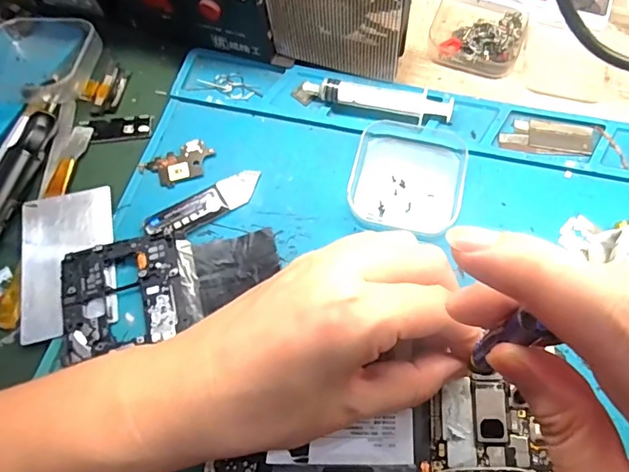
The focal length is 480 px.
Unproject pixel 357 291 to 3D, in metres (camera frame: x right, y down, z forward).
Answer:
(0.017, 0.020, 0.177)

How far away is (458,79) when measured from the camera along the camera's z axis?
1.009ft

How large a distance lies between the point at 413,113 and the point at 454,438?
18.3 centimetres

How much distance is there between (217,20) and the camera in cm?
29.0

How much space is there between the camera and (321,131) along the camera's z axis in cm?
29.6

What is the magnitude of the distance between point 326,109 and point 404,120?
49 mm

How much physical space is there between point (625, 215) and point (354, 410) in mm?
190

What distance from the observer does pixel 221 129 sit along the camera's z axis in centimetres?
30.2

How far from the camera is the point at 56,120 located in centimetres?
31.3

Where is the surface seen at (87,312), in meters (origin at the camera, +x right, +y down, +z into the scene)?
(-0.112, 0.038, 0.263)

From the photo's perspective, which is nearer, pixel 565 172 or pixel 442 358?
pixel 442 358

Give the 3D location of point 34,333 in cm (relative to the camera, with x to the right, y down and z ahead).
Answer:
(-13.6, 4.7, 26.3)

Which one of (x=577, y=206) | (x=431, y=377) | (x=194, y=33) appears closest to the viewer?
(x=431, y=377)

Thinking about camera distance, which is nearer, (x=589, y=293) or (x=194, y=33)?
(x=589, y=293)

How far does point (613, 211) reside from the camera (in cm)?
25.3

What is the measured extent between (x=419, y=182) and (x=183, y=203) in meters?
0.135

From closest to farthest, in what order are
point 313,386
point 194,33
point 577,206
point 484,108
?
point 313,386 → point 577,206 → point 484,108 → point 194,33

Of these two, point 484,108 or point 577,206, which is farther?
point 484,108

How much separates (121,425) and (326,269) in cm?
9.0

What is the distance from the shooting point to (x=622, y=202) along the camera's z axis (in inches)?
10.02

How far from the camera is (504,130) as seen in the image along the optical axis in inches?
11.09

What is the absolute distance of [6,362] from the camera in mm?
264
